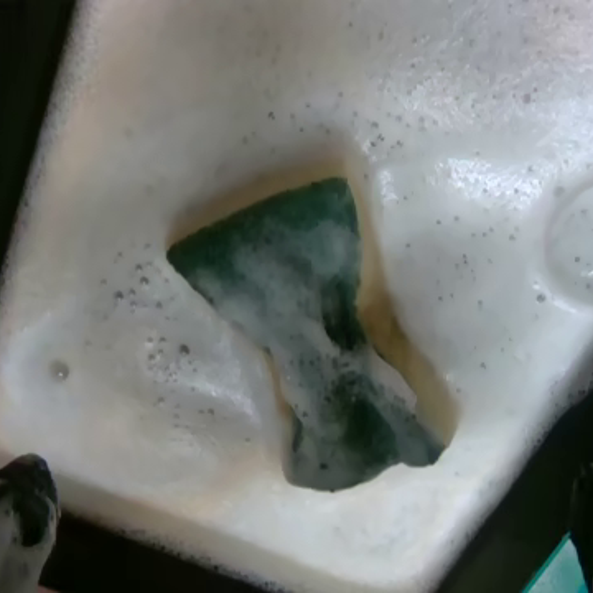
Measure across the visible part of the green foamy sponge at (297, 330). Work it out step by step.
Actual size ≈ 8.9 cm
Endpoints: (252, 204), (353, 485)
Size in the image = √((353 - 252)² + (485 - 204)²) = 299 px
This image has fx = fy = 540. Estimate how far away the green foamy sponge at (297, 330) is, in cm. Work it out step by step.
Distance from the camera = focal length × actual size / size in the image = 540 × 8.9 / 299 = 16.1 cm
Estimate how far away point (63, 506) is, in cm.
19.2
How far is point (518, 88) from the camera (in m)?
0.143
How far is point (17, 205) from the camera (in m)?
0.159
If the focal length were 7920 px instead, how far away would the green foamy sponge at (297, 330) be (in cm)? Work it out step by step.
Distance from the camera = focal length × actual size / size in the image = 7920 × 8.9 / 299 = 235.7 cm
